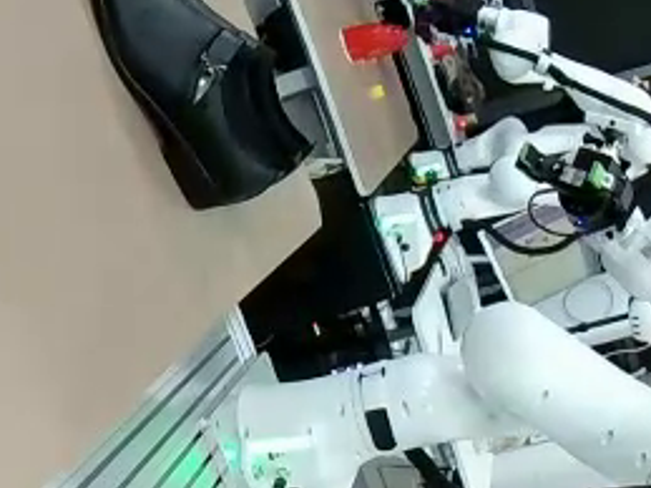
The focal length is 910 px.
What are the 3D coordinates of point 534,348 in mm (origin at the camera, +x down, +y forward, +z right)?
(108, 946, 222)

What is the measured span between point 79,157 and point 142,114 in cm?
13.8

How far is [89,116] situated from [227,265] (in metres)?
0.23

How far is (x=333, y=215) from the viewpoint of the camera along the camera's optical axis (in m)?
2.13

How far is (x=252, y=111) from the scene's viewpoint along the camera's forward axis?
80.3cm

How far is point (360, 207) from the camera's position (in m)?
2.06

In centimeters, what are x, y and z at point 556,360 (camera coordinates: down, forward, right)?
(12.0, 93.9, 24.5)

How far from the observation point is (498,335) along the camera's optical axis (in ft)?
3.15

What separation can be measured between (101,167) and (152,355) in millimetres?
148

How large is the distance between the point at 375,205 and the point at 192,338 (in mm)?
1355

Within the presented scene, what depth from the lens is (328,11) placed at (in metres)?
2.20

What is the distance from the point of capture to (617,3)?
415.1cm

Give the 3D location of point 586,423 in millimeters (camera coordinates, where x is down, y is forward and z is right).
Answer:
(186, 928, 279)

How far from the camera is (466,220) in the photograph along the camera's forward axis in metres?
2.19

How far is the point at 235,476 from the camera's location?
39.20 inches

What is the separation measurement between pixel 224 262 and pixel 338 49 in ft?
4.71

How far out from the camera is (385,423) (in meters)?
1.02
